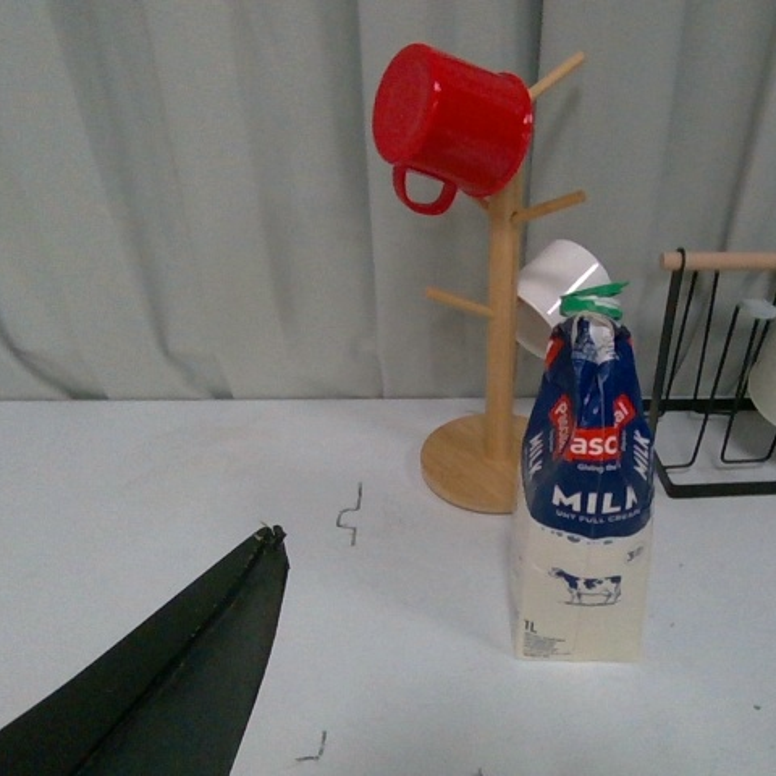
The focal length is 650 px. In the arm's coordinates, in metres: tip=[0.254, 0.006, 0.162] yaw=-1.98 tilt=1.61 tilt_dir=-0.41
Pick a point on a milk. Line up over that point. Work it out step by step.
Milk: at (587, 487)
Spot straight below the gripper: below the image
Error right in the image ≈ 0.047 m
Error up in the image ≈ 0.168 m
Image right, in the arm's axes = (cos(yaw), sin(yaw)) = (cos(-1.98), sin(-1.98)) = (-0.398, -0.917)
Image up, in the arm's axes = (-sin(yaw), cos(yaw)) = (0.917, -0.398)
Move = error right × image right + error up × image up = 0.047 × (-0.398, -0.917) + 0.168 × (0.917, -0.398) = (0.135, -0.110) m
Goal = tip + move = (0.254, 0.006) + (0.135, -0.110) = (0.389, -0.104) m
Distance to move = √(0.135² + (-0.110)²) = 0.174 m
Lined up to begin with (within 0.02 m)? 0.174 ≥ 0.02, so no
